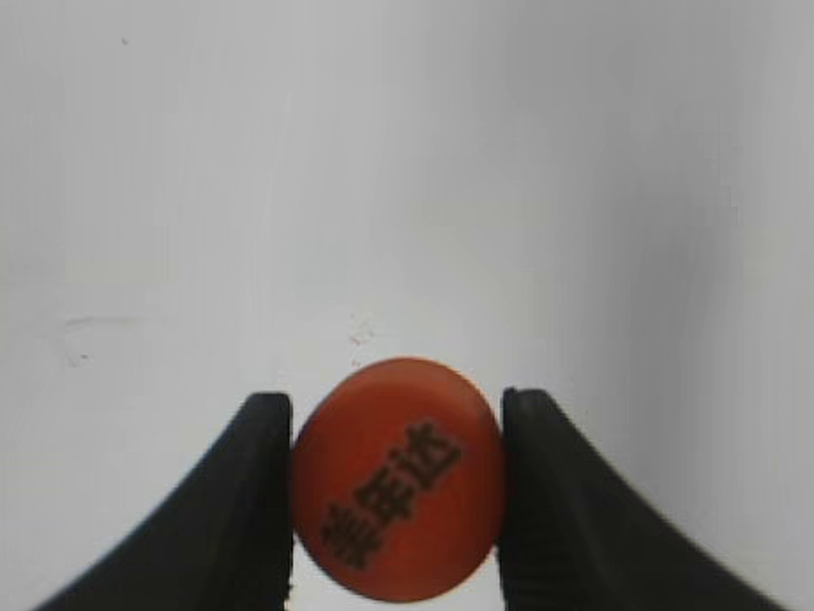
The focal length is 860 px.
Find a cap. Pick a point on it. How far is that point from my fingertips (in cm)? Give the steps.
Where the fingertips would meet: at (400, 460), depth: about 12.1 cm
Cap: at (399, 479), depth: about 10.8 cm
Ahead = object depth - fingertip depth = 10.8 - 12.1 = -1.3 cm
Right of the fingertips: about 0.0 cm
Down from the fingertips: about 0.0 cm
Total distance = sqrt(ahead^2 + right^2 + down^2) = sqrt((-1.3)^2 + 0.0^2 + 0.0^2) = 1.3 cm
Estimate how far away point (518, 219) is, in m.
0.306
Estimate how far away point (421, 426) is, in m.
0.109
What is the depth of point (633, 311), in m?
0.304
